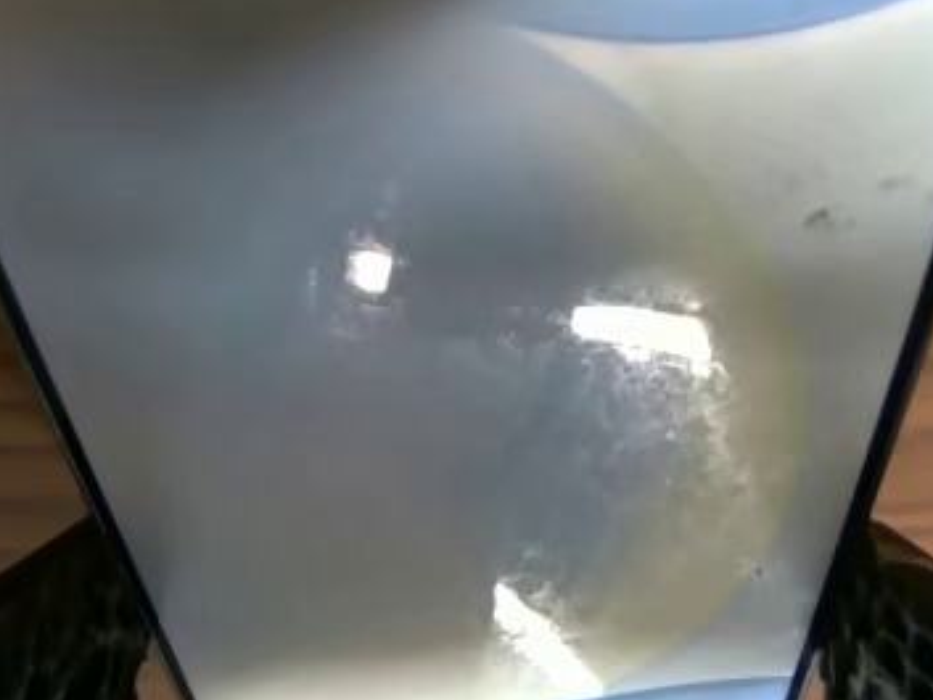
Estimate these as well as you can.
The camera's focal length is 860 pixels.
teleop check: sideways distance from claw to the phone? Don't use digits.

Two millimetres to the left.

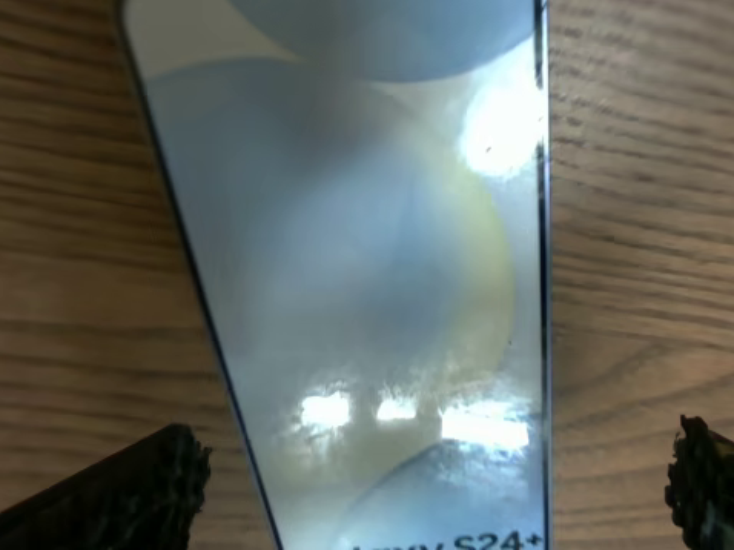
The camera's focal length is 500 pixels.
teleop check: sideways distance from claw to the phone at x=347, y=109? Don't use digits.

Seventeen millimetres to the left.

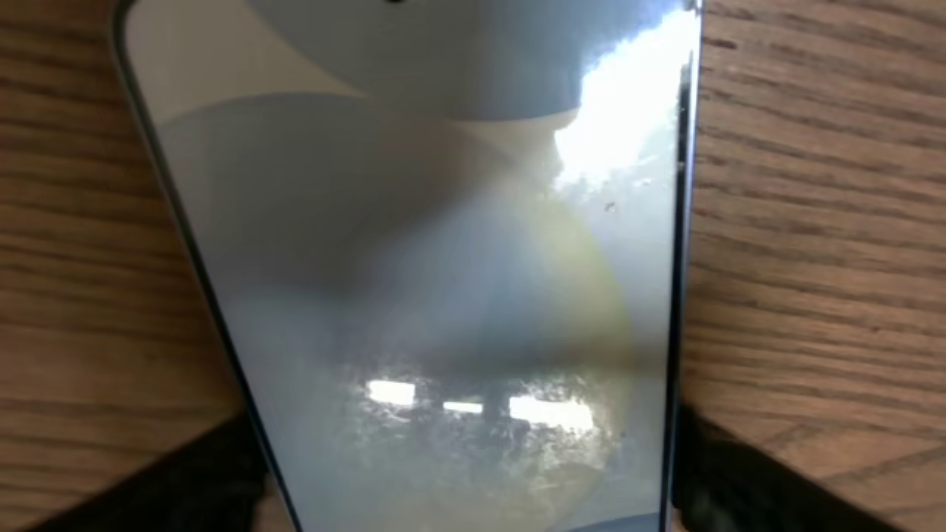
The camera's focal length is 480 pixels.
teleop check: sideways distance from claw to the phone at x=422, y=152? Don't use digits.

Six millimetres to the left.

